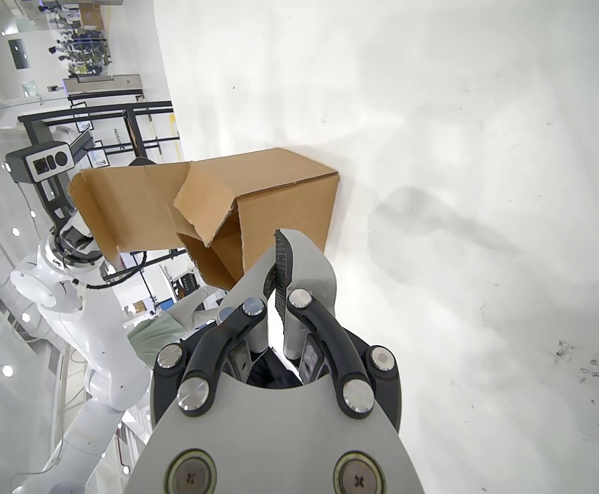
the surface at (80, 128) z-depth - 319.5 cm
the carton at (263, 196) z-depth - 13.2 cm
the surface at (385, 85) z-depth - 11.0 cm
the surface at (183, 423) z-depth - 5.0 cm
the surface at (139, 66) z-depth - 276.5 cm
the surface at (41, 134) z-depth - 87.8 cm
